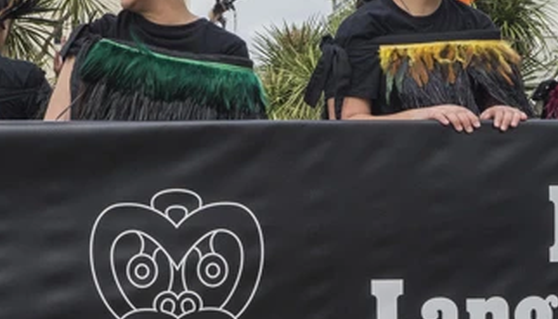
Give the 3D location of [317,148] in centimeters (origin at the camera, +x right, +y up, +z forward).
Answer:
(9, 3, 330)

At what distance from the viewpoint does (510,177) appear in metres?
3.38

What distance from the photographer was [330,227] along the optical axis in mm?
3291

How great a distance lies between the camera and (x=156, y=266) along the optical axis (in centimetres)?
323

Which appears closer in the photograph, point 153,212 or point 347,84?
point 153,212

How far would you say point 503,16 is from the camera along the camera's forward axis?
18.7 meters

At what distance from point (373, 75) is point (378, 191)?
65 centimetres

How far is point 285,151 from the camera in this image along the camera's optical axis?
3.29m

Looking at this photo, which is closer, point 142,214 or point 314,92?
point 142,214

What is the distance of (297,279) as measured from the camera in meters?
3.27

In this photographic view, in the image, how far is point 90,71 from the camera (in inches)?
148

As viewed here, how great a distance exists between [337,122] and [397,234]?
0.31 metres

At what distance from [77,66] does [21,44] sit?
39.6 ft

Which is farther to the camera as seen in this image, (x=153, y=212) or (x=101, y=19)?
(x=101, y=19)

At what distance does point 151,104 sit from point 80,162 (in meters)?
0.55

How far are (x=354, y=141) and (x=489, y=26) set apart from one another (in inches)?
37.0

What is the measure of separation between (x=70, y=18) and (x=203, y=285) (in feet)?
52.0

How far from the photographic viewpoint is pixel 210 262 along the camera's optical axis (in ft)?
10.6

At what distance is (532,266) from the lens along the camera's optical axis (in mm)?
3367

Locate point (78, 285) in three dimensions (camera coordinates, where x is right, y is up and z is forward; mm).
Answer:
(-473, -297, 3210)

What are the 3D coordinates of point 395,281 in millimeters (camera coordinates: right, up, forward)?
(281, -294, 3307)
